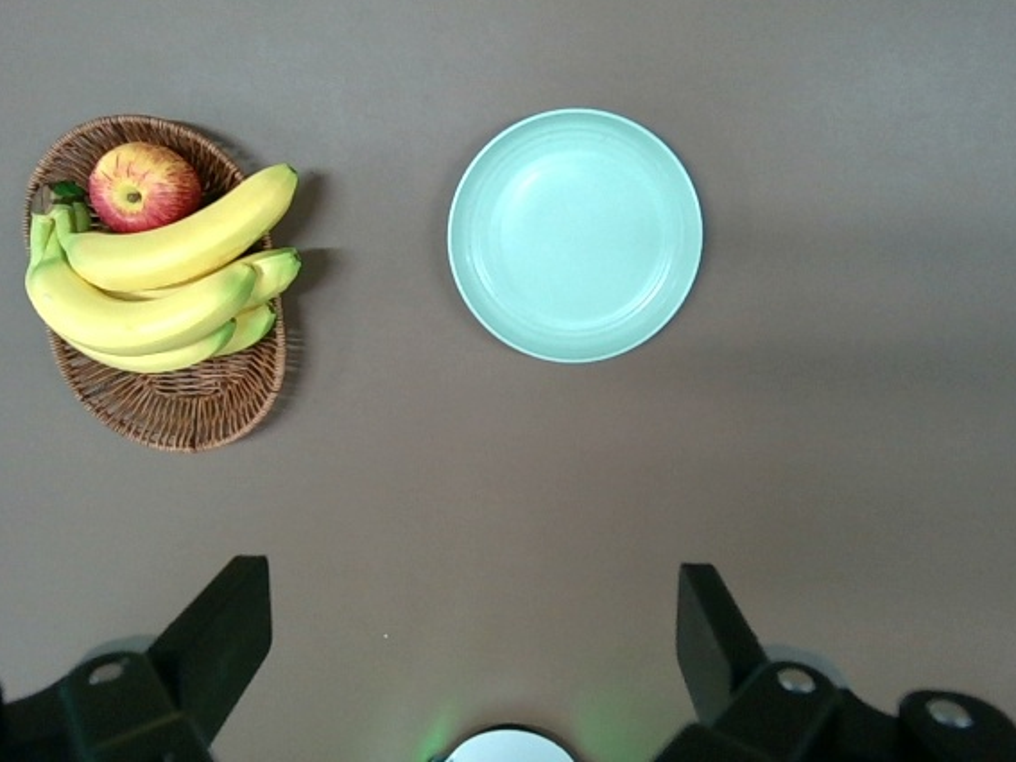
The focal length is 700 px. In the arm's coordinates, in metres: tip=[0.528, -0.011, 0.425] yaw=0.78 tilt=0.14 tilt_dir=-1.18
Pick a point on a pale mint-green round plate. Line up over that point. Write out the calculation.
Pale mint-green round plate: at (574, 216)
Going straight down, the gripper lands at: (533, 301)
Gap right in the image: about 0.034 m
Gap up in the image: about 0.070 m
Image right, in the arm's axes = (cos(yaw), sin(yaw)) = (cos(0.78), sin(0.78)) = (0.711, 0.703)
Image up, in the arm's axes = (-sin(yaw), cos(yaw)) = (-0.703, 0.711)
Move = gap right * image right + gap up * image up = 0.034 * (0.711, 0.703) + 0.070 * (-0.703, 0.711) = (-0.025, 0.074) m
New position = tip + move = (0.528, -0.011) + (-0.025, 0.074) = (0.503, 0.063) m
Distance to move = sqrt((-0.025)^2 + 0.074^2) = 0.078 m
Lined up before moving (within 0.02 m)? 0.078 >= 0.02, so no
